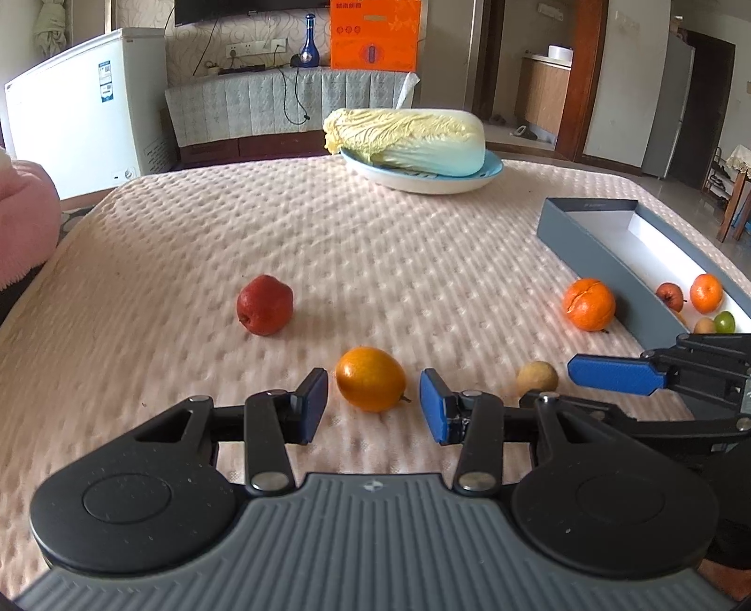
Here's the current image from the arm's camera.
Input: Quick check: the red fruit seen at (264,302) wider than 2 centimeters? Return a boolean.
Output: True
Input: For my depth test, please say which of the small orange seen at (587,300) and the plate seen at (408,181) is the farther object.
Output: plate
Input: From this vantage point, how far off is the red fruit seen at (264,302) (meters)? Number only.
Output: 0.199
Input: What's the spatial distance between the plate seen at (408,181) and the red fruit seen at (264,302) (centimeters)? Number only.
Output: 21.6
